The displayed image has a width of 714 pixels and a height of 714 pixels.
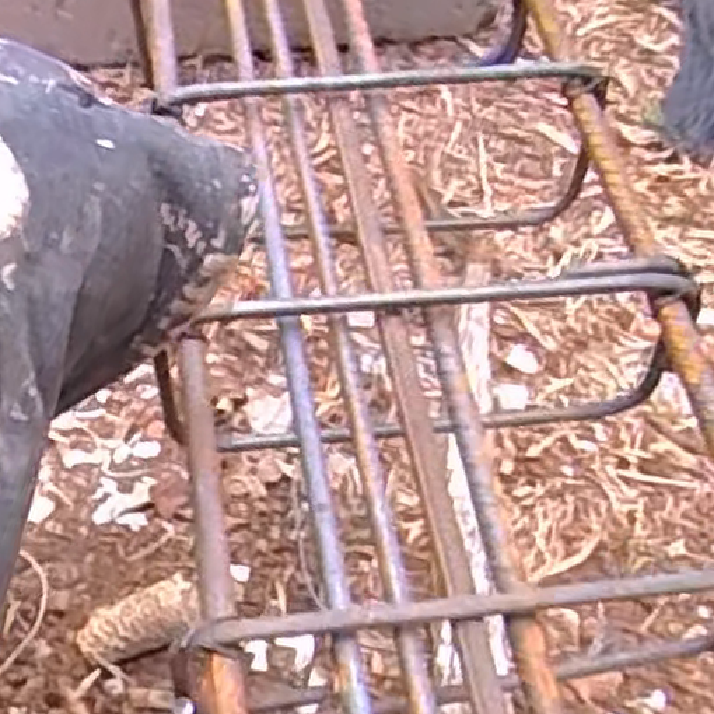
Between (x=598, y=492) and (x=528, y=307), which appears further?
(x=528, y=307)

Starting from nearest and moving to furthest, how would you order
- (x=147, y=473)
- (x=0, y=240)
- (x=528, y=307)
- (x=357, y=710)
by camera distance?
1. (x=0, y=240)
2. (x=357, y=710)
3. (x=147, y=473)
4. (x=528, y=307)

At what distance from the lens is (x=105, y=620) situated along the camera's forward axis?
538 mm

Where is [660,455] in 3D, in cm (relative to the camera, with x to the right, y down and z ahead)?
(18.4, 6.0, 65.1)

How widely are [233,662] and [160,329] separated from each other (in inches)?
4.84

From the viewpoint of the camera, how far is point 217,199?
0.316m

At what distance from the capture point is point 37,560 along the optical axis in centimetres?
57.5

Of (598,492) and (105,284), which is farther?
(598,492)

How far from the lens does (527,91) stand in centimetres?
83.0

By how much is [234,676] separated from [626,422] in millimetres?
375

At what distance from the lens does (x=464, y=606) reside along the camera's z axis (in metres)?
0.373

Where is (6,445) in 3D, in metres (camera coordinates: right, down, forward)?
(-0.099, 0.025, 0.288)

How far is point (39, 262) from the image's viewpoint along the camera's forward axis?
0.276 metres

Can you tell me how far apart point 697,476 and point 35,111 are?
487 millimetres

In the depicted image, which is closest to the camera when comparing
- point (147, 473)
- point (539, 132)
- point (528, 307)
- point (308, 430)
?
point (308, 430)

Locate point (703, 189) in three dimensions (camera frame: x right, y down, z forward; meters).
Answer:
(0.246, -0.119, 0.769)

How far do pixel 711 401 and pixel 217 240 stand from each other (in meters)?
0.229

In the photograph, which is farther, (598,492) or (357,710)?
(598,492)

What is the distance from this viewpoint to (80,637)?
0.536 m

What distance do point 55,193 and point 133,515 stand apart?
1.179 feet

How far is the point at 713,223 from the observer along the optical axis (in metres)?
0.763

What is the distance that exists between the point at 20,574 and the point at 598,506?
1.110ft

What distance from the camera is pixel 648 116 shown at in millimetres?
818
